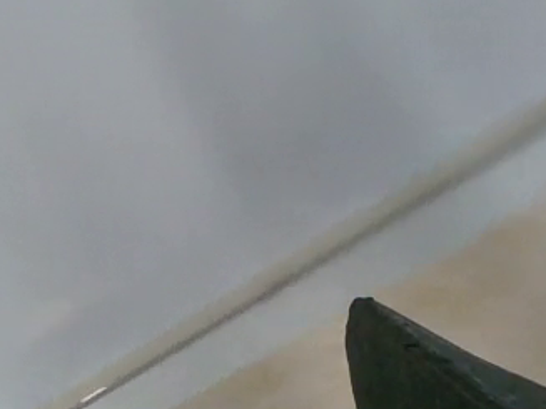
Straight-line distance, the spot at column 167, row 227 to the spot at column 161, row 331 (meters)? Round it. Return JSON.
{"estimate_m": 0.04}
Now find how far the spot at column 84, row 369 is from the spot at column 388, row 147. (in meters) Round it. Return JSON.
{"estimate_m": 0.16}
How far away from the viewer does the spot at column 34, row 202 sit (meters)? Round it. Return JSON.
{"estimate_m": 0.31}
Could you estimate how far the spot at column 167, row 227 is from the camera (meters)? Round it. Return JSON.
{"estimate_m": 0.30}
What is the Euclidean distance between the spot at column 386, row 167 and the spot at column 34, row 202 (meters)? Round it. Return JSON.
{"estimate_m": 0.15}
